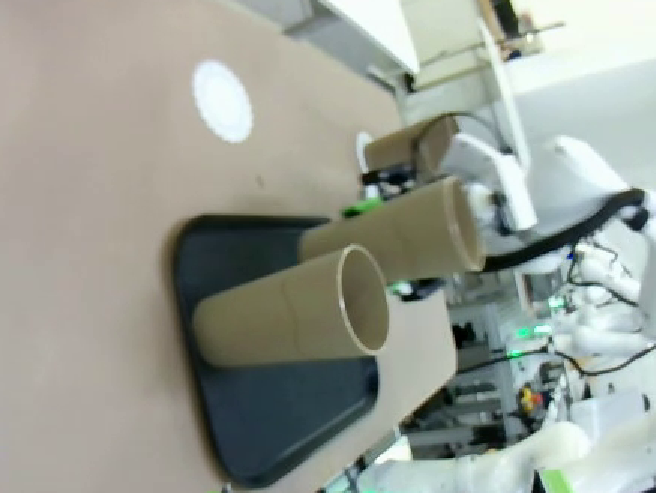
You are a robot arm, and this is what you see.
Operator: how far is it the free coaster located at (221, 99) to pixel (3, 114)
Give it in centimetres. Just the number.
Robot: 28.0
Operator: What's the range from the camera to pixel (619, 120) (centimetres)? Just the number.
Robot: 444.3
Operator: Looking at this photo, is the free coaster located at (221, 99) or pixel (3, 114) farther from where the picture was taken?
Robot: free coaster located at (221, 99)
